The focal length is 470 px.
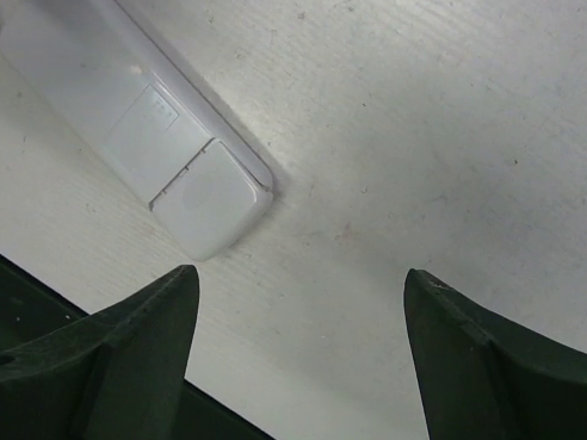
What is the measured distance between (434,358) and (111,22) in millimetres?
188

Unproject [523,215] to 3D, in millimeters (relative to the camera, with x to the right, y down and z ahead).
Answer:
(97, -2, 195)

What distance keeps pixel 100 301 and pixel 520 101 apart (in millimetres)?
230

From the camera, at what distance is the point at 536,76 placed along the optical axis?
0.584ft

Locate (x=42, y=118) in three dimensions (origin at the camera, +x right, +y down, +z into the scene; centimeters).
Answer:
(-12.4, -5.0, 23.4)

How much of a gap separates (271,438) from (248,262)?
4.20 inches

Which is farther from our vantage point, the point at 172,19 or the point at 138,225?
the point at 138,225

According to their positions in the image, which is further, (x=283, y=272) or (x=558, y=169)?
(x=283, y=272)

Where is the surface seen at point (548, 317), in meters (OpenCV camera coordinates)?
(0.114, 0.044, 0.205)

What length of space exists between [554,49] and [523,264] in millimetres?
88

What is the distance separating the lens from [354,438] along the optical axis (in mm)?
250

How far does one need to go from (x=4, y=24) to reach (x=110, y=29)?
0.061 meters

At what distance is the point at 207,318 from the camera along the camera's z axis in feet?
0.815

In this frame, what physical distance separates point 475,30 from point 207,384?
219mm

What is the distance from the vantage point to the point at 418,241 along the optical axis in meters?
0.209

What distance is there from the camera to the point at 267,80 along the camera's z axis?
0.203m

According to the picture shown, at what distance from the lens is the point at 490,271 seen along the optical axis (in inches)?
8.08

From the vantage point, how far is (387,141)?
0.199m

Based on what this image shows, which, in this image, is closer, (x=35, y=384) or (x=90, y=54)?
(x=35, y=384)

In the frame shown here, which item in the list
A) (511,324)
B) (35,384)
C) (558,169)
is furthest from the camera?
(558,169)

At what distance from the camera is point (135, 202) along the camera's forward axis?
0.237m

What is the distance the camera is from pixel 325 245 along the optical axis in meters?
0.220

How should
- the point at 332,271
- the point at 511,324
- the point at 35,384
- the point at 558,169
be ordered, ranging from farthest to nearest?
the point at 332,271
the point at 558,169
the point at 511,324
the point at 35,384
